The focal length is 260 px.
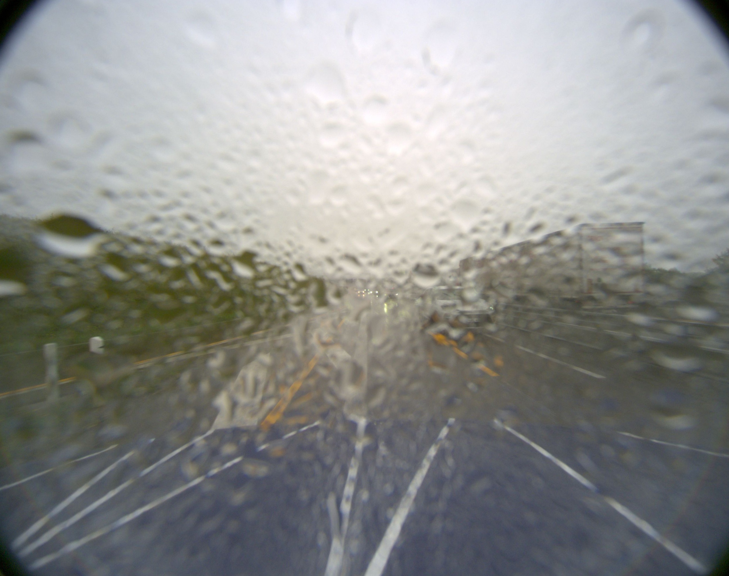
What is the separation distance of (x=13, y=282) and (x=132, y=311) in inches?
171

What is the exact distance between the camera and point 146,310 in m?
15.0

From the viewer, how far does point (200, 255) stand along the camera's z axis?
2589 cm

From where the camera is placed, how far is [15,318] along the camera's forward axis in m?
10.5

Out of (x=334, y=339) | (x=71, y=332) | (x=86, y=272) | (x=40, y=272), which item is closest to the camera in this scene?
(x=334, y=339)

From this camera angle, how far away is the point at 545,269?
12.7 m

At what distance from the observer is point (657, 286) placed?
9009 millimetres

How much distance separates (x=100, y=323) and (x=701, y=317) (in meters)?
26.0

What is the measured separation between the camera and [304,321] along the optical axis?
13936 millimetres

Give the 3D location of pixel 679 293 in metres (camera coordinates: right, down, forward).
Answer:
(11.01, 0.10, 8.99)

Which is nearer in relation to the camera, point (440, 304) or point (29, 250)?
point (440, 304)

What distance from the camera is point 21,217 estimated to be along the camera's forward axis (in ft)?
50.3

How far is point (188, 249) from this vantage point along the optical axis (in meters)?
26.1

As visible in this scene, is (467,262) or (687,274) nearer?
(687,274)

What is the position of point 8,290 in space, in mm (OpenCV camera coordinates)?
(-15757, -3, 11276)

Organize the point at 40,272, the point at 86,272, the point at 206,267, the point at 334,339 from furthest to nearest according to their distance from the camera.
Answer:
the point at 206,267
the point at 86,272
the point at 40,272
the point at 334,339

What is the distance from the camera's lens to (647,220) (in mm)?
8972

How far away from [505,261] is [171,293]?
22.5m

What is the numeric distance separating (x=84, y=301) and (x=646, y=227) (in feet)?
80.5

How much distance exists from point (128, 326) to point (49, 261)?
6.36 meters

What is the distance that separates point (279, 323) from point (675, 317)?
1617 centimetres

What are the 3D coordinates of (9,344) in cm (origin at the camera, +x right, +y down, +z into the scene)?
(-1172, 176, 841)

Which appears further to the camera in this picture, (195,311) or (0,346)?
(195,311)
